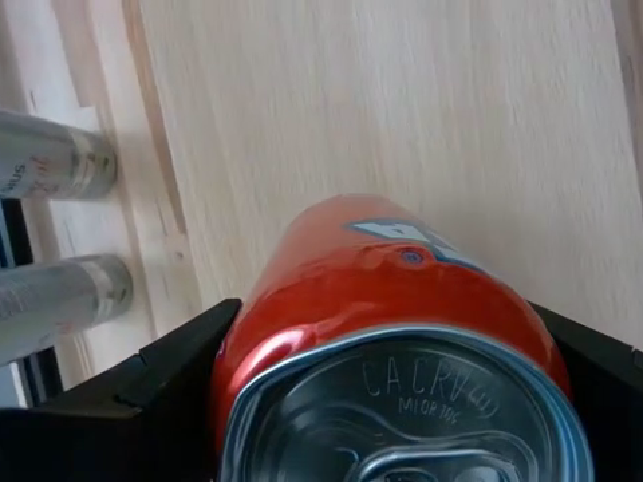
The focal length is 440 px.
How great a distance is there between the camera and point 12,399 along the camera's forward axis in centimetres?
38.7

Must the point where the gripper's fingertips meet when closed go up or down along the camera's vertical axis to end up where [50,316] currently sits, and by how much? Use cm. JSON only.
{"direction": "down", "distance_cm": 2.7}

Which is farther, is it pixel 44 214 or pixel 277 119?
pixel 44 214

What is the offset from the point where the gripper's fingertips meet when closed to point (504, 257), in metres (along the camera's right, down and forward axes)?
(0.065, -0.013, 0.075)

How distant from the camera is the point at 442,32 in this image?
18.1 cm

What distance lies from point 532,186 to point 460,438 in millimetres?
149

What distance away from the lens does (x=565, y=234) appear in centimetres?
18.0

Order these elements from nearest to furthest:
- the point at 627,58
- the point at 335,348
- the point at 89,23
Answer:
the point at 335,348, the point at 627,58, the point at 89,23

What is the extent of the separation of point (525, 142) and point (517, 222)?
0.111 ft

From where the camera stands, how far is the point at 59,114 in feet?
1.19

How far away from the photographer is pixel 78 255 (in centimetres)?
37.0

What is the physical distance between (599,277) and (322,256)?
0.527 ft

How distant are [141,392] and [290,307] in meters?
0.03

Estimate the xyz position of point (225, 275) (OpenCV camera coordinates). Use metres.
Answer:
(-0.044, 0.016, 0.202)

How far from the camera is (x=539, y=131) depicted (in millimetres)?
179

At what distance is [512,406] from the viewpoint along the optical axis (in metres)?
0.06

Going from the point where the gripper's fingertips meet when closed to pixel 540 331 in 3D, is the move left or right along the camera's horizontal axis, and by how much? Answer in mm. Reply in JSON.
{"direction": "right", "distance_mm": 21}

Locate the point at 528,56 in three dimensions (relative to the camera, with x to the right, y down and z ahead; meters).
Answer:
(0.086, -0.077, 0.178)

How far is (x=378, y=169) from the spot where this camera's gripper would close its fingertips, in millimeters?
95

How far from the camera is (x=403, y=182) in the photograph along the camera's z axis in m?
0.19

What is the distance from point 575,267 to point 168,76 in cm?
19.8

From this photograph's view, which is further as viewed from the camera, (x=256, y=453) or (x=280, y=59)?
(x=280, y=59)

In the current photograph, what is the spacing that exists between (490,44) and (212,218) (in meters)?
0.14

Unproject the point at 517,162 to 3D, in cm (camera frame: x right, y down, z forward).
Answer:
(8.3, -3.3, 18.1)

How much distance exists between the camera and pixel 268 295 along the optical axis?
6.9cm

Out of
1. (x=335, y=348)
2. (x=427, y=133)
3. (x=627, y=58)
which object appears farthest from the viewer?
(x=627, y=58)

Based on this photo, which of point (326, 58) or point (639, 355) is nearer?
point (639, 355)
